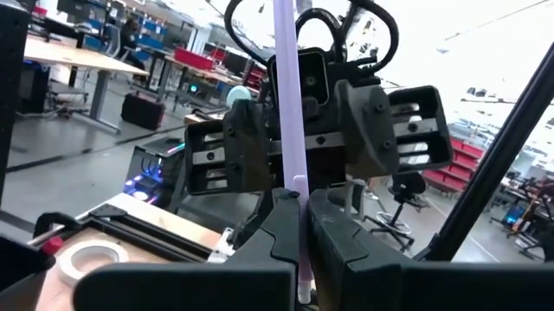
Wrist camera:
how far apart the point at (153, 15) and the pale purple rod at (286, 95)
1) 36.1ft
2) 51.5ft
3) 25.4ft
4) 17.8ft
4)
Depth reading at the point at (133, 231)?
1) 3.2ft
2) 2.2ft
2)
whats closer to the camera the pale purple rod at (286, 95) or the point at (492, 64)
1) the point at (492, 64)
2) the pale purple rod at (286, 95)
2)
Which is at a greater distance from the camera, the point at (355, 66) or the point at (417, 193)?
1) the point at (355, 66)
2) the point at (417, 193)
2)
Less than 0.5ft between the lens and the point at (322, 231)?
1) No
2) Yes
2)
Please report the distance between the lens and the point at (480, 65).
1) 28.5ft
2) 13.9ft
2)
